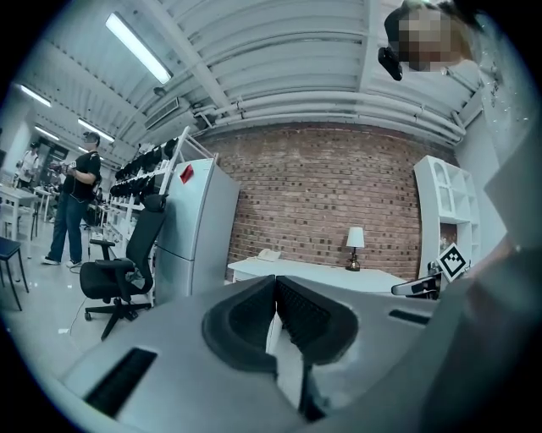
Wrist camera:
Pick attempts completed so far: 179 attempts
Would the surface at <205, 141> be more than 4.9 feet from the camera in this shot?
yes

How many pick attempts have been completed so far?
179 attempts

Quick one: how much further out is the surface at <225, 103> than the surface at <334, 258>? Answer in feet.
1.2

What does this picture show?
A fisheye view past a gripper's dark jaws into a room with a brick wall, a white table with a lamp, a refrigerator, an office chair and people in the background.

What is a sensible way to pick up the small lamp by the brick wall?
Grip its base, not the shade

camera to the desk at <323, 272> distance pls
Answer in feet.
2.9

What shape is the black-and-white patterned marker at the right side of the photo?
Square

